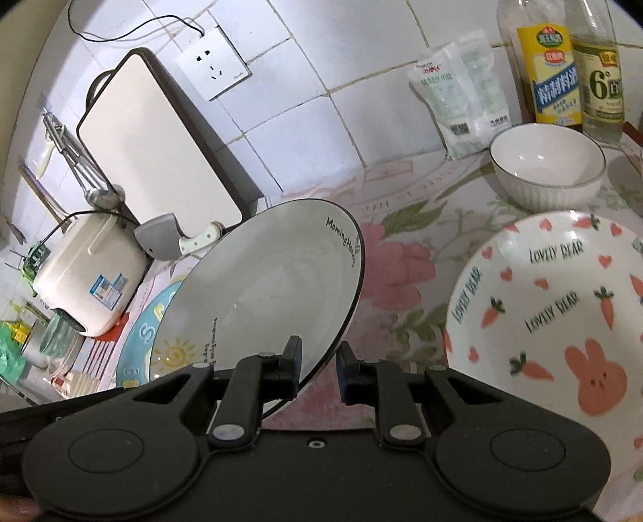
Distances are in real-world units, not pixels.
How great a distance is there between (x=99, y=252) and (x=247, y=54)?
0.466 m

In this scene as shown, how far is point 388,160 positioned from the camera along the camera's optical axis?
411mm

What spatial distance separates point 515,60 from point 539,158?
0.472 feet

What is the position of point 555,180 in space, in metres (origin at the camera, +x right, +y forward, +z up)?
(0.244, 0.220, 0.100)

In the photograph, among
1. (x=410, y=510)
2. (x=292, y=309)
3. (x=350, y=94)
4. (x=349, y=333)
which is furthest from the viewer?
(x=350, y=94)

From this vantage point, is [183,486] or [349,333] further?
[349,333]

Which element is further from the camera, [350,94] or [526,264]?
[350,94]

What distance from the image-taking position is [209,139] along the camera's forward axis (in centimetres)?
43.1

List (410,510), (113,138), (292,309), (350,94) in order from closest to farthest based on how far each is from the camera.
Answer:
1. (410,510)
2. (292,309)
3. (350,94)
4. (113,138)

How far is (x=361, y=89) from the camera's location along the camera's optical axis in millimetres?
335

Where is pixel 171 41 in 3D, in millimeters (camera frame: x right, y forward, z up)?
(-208, 295, 343)

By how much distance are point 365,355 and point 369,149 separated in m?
0.303

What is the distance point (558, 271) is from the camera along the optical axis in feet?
0.597

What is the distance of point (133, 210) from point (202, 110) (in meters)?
0.282

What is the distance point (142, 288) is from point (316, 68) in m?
0.519

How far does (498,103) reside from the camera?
10.35 inches

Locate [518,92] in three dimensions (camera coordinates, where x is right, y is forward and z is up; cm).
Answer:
(25.8, 26.0, 23.6)

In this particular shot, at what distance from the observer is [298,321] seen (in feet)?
0.604

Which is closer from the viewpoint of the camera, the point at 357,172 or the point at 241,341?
the point at 241,341

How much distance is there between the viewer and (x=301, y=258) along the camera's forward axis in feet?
0.700

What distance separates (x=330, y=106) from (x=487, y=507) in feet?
1.410

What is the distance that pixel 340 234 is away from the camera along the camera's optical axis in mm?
192

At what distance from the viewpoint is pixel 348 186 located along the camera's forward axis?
0.412 meters
